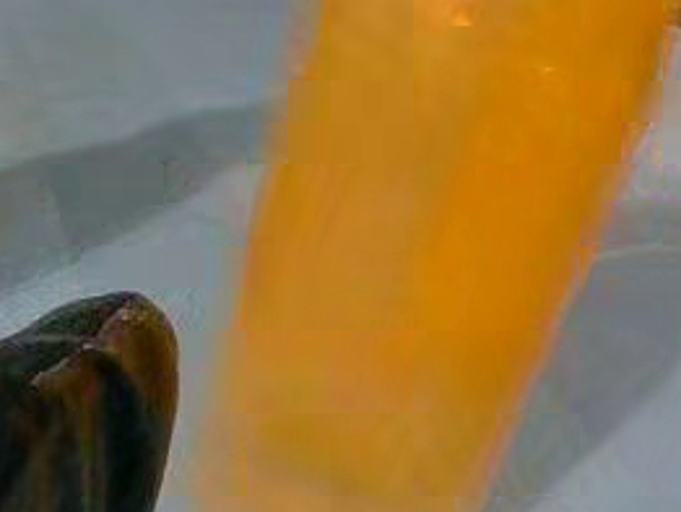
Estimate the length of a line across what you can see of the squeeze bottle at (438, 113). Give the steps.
Actual span ≈ 5.3 cm
Endpoints: (293, 69), (626, 171)
Apparent span = √((626 − 293)² + (171 − 69)²) = 348 px
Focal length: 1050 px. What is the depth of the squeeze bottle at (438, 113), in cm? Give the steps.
Distance from the camera = focal length × actual span / apparent span = 1050 × 5.3 / 348 = 16.0 cm
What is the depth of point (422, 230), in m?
0.154
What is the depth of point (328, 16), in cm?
15.3
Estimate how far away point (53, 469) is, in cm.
7.1
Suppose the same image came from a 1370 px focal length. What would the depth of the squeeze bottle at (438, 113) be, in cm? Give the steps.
Distance from the camera = focal length × actual span / apparent span = 1370 × 5.3 / 348 = 20.9 cm
